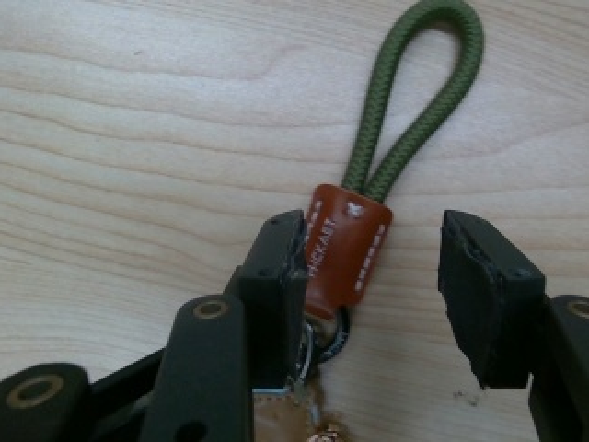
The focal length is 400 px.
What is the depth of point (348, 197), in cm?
11.8
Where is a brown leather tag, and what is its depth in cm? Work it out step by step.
Position in the image: (343, 249)
Opposite edges: (311, 314), (357, 194)
Apparent size = √((357 − 311)² + (314 − 194)²) = 129 px
Actual size ≈ 3.8 cm
Depth = focal length × actual size ÷ apparent size = 400 × 3.8 ÷ 129 = 11.8 cm
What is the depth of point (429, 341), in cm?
13.3
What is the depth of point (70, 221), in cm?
13.0
